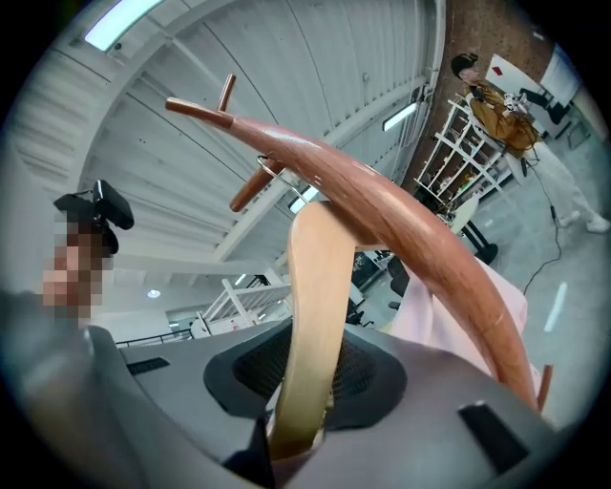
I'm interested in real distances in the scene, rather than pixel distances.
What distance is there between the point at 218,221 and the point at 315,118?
6.067 ft

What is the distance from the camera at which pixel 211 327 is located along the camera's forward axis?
1.30 meters

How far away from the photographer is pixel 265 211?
195.7cm

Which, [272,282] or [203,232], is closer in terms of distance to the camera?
[203,232]

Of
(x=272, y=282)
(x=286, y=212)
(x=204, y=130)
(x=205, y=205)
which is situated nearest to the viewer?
(x=204, y=130)

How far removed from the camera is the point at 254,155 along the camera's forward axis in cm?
140.9

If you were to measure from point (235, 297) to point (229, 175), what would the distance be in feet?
4.20

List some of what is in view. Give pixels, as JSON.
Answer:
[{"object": "wooden hanger", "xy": [320, 286]}]

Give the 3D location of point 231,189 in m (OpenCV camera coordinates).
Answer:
(-0.875, -0.683, 1.539)

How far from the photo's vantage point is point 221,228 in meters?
1.88

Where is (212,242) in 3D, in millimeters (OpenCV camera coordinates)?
(-1380, -75, 1932)

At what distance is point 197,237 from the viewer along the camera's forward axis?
168.1cm

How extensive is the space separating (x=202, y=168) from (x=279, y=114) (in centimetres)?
96.7

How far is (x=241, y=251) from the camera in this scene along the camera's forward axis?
250.6 centimetres

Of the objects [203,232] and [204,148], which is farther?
[203,232]

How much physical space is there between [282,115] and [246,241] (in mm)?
1931

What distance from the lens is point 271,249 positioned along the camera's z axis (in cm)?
324.3

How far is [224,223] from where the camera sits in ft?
6.04
